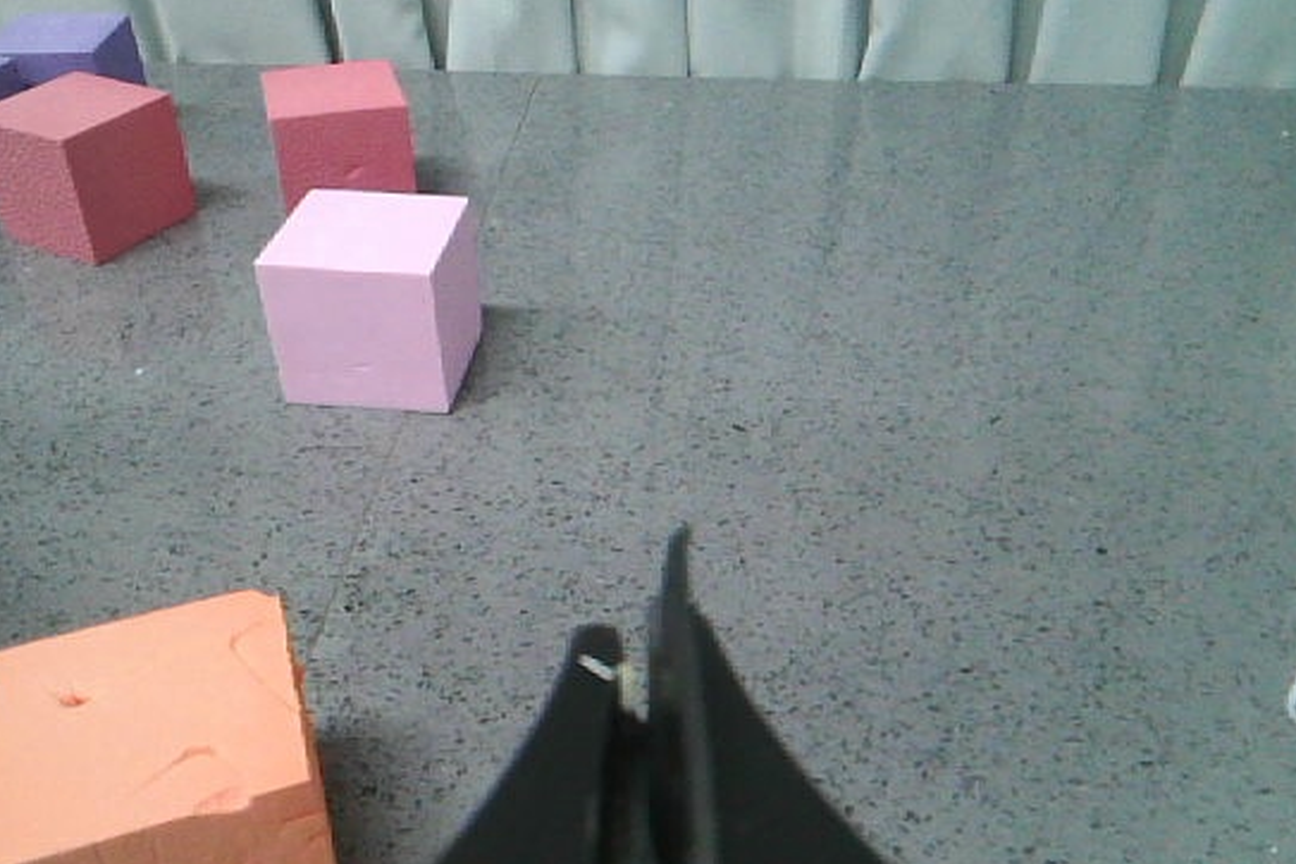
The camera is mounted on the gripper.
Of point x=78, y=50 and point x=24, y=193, point x=24, y=193 is lower.
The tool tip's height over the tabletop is sixteen centimetres.
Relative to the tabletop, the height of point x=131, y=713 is six centimetres.
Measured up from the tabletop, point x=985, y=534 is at zero centimetres.
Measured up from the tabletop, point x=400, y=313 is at four centimetres.
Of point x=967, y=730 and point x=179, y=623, point x=967, y=730 is lower.
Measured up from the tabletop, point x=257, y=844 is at four centimetres.
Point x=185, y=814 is six centimetres above the tabletop.
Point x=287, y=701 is six centimetres above the tabletop.
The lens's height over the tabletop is twenty-six centimetres.
